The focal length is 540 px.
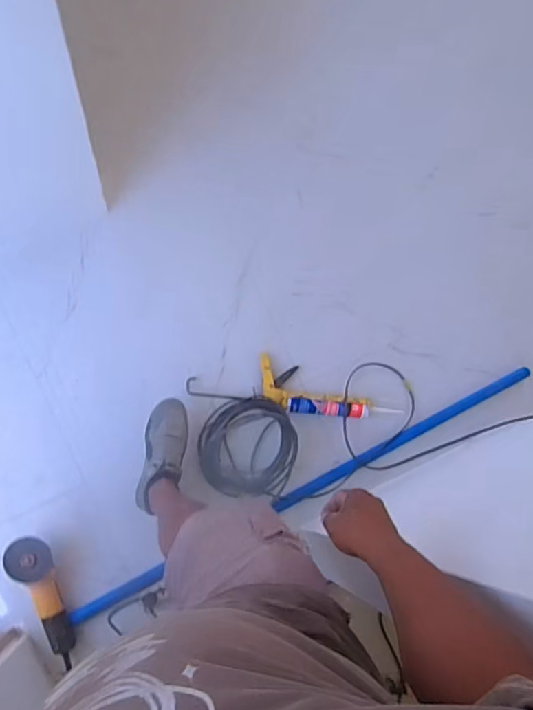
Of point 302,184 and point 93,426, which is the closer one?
point 93,426

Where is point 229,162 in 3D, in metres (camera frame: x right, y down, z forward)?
(-0.099, -0.489, 1.521)

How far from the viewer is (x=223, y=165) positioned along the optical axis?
1517mm

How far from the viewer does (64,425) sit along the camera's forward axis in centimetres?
129.9

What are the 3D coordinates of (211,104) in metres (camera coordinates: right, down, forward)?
(-0.150, -0.653, 1.581)

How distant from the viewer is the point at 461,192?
1609mm

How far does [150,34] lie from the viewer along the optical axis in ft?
5.690

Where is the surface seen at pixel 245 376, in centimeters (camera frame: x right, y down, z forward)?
(-5.4, 6.5, 136.0)

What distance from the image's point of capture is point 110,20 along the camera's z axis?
1.702 metres

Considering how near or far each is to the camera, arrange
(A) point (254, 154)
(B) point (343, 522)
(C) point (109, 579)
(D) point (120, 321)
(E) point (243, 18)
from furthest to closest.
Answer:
1. (E) point (243, 18)
2. (A) point (254, 154)
3. (D) point (120, 321)
4. (C) point (109, 579)
5. (B) point (343, 522)

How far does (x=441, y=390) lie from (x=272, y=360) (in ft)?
1.557

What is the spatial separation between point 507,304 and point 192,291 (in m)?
0.861

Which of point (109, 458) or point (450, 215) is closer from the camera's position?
point (109, 458)

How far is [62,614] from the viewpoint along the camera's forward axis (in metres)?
1.152

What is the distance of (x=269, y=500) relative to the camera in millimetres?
1275

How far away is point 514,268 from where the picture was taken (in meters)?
1.572

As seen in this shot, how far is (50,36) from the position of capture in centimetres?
87.7

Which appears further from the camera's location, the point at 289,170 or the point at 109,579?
the point at 289,170

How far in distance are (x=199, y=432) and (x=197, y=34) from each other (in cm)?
123.5

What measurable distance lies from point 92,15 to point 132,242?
72.4 cm

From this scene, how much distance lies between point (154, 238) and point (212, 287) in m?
0.193

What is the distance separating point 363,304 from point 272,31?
0.957m

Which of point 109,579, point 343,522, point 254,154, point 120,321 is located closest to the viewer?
point 343,522
